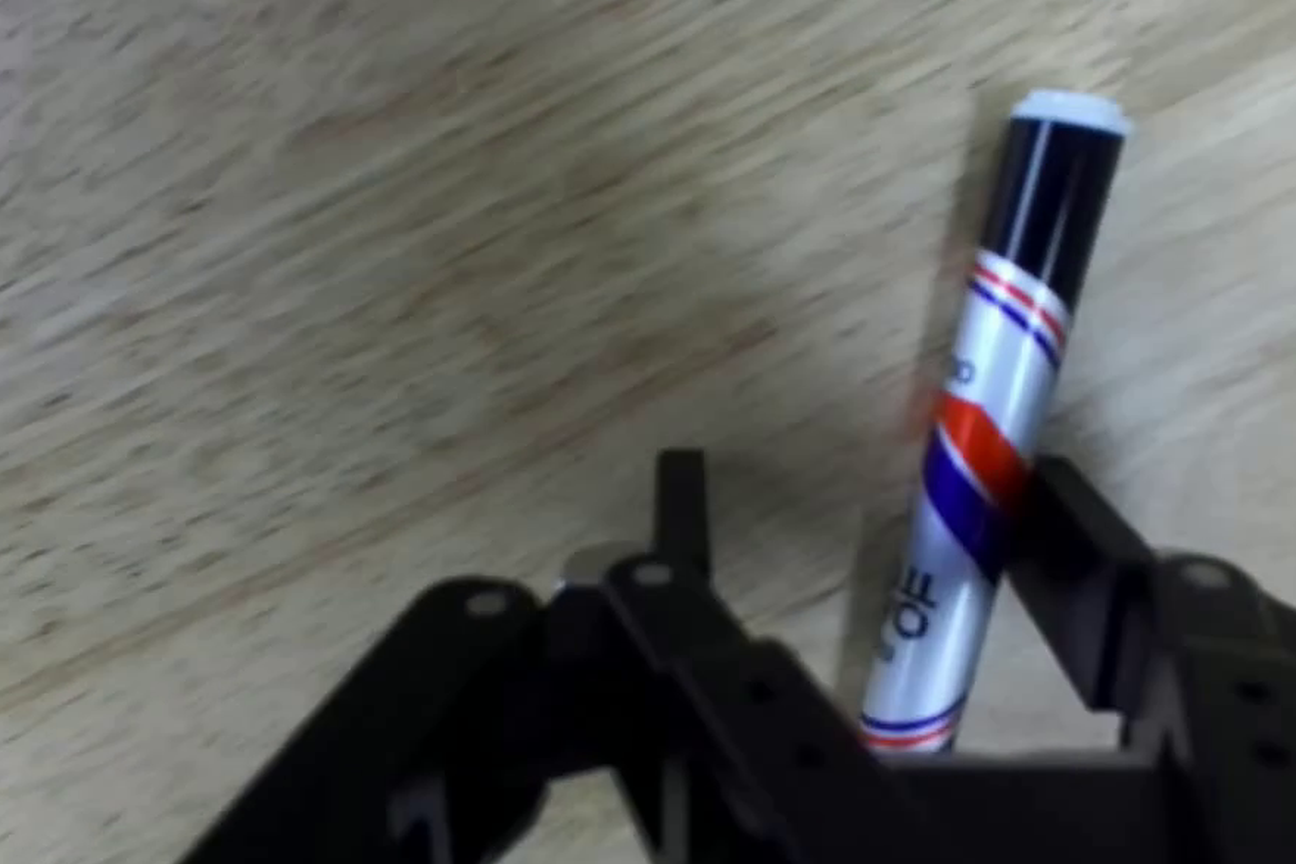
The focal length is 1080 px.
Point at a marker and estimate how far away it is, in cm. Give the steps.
Pixel: (993, 374)
Edges: (933, 407), (1037, 436)
Size in pixels = √((1037 − 933)² + (436 − 407)²) = 108 px
Real size ≈ 1.5 cm
Distance from the camera = focal length × real size / size in pixels = 1080 × 1.5 / 108 = 15.0 cm
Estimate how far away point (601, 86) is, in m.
0.16
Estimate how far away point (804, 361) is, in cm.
16.6
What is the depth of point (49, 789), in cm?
17.8
